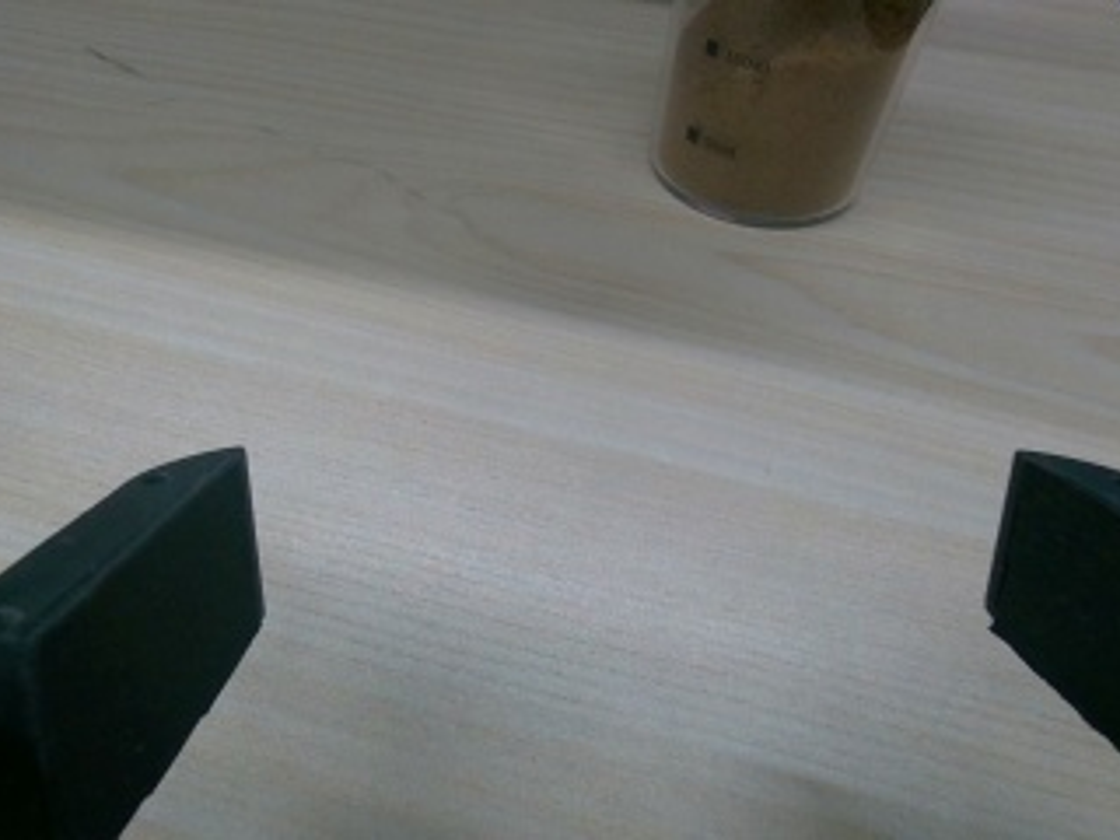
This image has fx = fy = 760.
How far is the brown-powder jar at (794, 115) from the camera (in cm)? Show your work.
True size: about 5.6 cm
Edge pixels: (663, 115), (883, 115)
Size in the image = 883 - 663 = 220 px
Distance = focal length * true size / size in the image = 760 * 5.6 / 220 = 19.3 cm
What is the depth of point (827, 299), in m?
0.189
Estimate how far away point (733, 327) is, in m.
0.180
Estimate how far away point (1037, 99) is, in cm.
27.2
